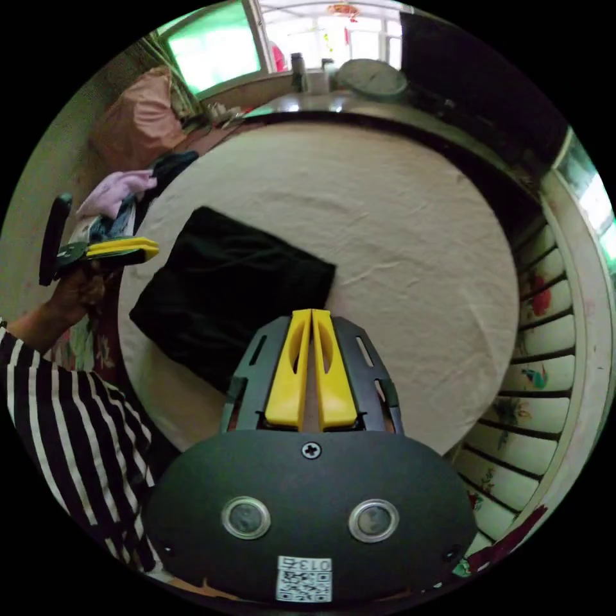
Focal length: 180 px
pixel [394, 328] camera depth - 25.3cm
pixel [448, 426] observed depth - 20.2cm
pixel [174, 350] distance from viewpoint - 25.8cm
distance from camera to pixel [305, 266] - 28.3cm
